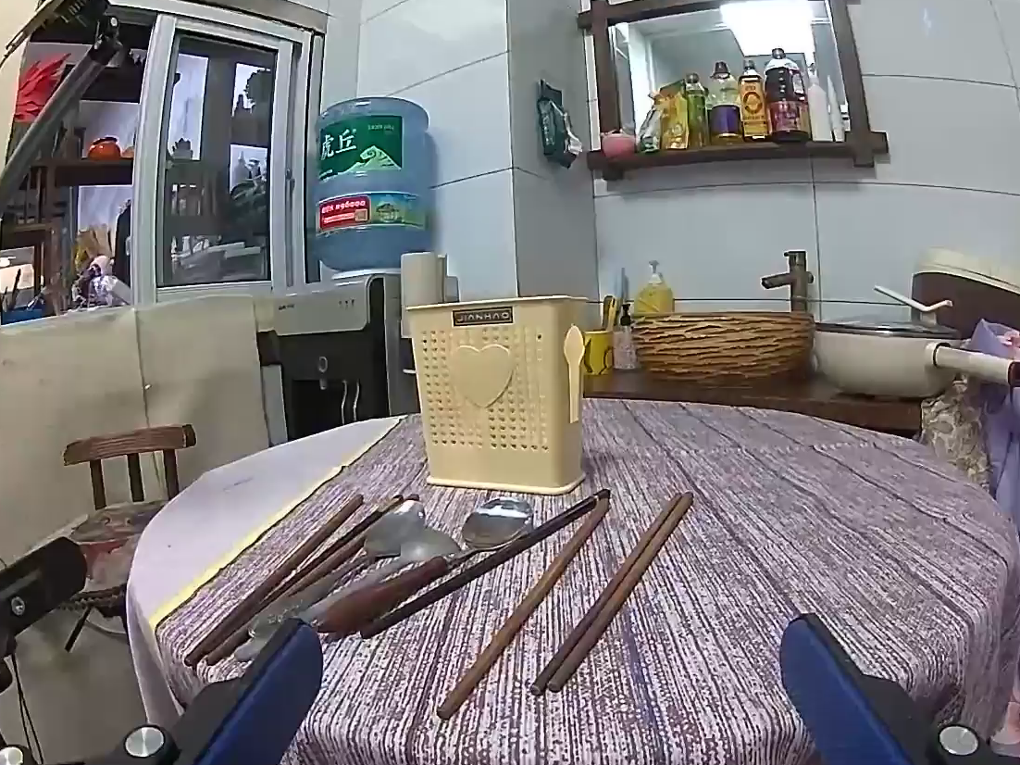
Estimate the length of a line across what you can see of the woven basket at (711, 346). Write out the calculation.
Actual size ≈ 12.1 cm
Edge pixels: (723, 313), (725, 380)
Size in the image = √((725 − 723)² + (380 − 313)²) = 67 px
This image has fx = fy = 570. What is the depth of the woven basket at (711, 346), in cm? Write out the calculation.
Depth = focal length × actual size / size in the image = 570 × 12.1 / 67 = 102.9 cm
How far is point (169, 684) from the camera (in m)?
0.23
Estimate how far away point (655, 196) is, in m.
1.37
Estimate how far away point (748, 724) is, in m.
0.18
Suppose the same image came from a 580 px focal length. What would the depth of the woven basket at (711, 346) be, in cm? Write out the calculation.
Depth = focal length × actual size / size in the image = 580 × 12.1 / 67 = 104.7 cm
